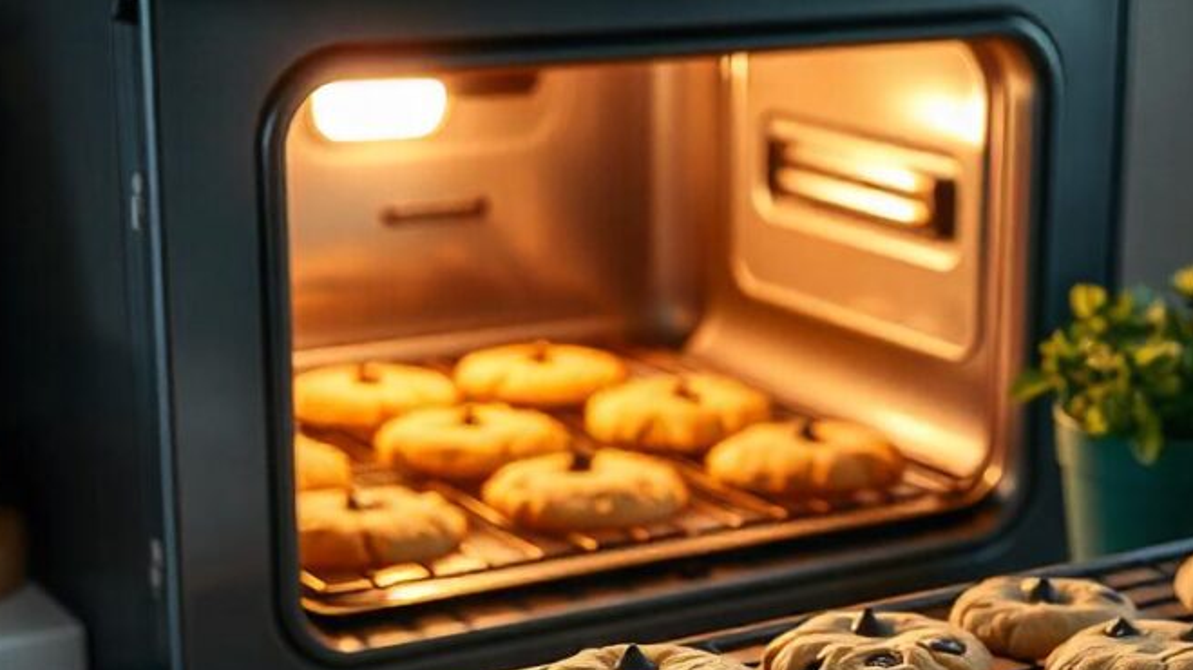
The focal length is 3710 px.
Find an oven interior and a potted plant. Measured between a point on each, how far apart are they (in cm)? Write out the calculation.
Oven interior: pixel (672, 268), depth: about 162.2 cm
Potted plant: pixel (1166, 402), depth: about 140.4 cm
Gap across the image: about 19.6 cm
Depth gap = 162.2 - 140.4 = 21.8 cm
Distance = sqrt(gap across the image^2 + depth gap^2) = sqrt(19.6^2 + 21.8^2) = 29.3 cm
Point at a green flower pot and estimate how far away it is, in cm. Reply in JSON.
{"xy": [1154, 488], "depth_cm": 139.3}
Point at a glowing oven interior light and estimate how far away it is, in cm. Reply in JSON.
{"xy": [379, 109], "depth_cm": 148.6}
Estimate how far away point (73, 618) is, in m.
1.395
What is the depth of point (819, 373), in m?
1.561
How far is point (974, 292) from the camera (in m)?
1.449
